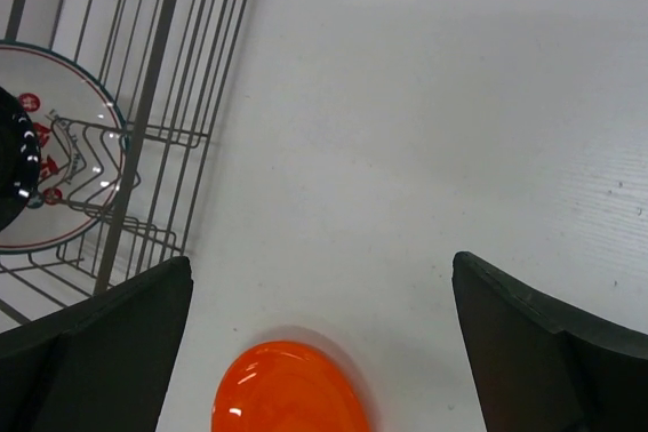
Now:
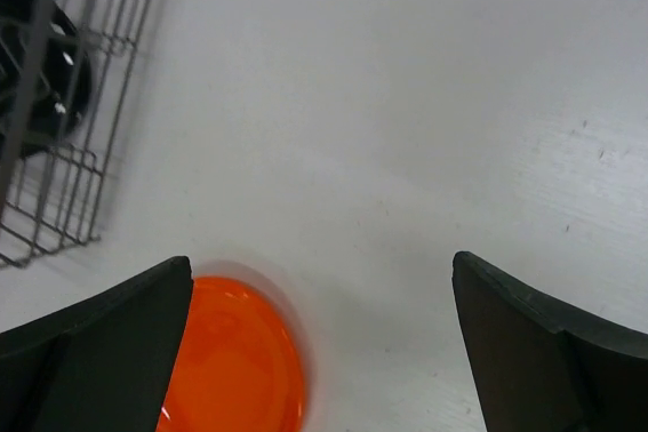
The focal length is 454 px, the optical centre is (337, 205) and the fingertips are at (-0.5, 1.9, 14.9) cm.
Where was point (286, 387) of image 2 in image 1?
out of view
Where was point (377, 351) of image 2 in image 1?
[440, 408]
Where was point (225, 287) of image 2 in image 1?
[292, 350]
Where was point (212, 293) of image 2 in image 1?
[280, 356]
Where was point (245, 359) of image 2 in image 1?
[313, 419]
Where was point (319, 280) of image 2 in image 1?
[379, 339]
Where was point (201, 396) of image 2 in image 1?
out of view
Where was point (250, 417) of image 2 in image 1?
out of view
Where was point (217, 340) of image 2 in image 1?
[287, 401]
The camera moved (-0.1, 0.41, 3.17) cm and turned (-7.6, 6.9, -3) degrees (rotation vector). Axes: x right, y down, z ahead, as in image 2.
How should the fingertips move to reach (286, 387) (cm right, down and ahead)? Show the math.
Match in image 1: out of view, so can't triangulate
Depth by eye ≈ 30.4 cm
Right of the camera = (x − centre x) × depth ÷ focal length = (286 − 337) × 30.4 ÷ 454 = -3.4 cm
Down from the camera = (y − centre y) × depth ÷ focal length = (387 − 205) × 30.4 ÷ 454 = 12.2 cm
From the fingertips = (right, down, depth) − fingertips = (-3.4, 12.2, 30.4) − (-0.5, 1.9, 14.9) = (-2.9, 10.3, 15.5) cm
Between the fingers? no
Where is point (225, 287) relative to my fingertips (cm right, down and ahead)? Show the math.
Match in image 1: (292, 350)
Lens distortion: small
With the camera's turn undone = (292, 350) rotated by (7.6, -6.9, 3) degrees = (232, 284)
Shift in x = 232 − 225 = 7 px, too small to triangulate
Depth by eye ≈ 32.7 cm
Right of the camera = (x − centre x) × depth ÷ focal length = (225 − 337) × 32.7 ÷ 454 = -8.1 cm
Down from the camera = (y − centre y) × depth ÷ focal length = (287 − 205) × 32.7 ÷ 454 = 5.9 cm
From the fingertips = (right, down, depth) − fingertips = (-8.1, 5.9, 32.7) − (-0.5, 1.9, 14.9) = (-7.6, 4.0, 17.8) cm
Between the fingers? no
